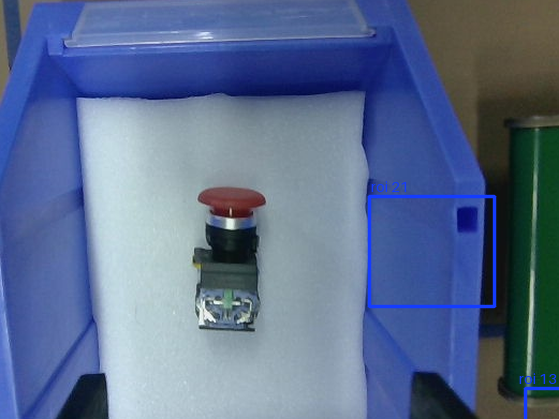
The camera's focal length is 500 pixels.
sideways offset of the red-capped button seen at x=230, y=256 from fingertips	left 1.0 centimeters
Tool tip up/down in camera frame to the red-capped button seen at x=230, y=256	up
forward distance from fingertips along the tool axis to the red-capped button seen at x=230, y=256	12.0 centimeters
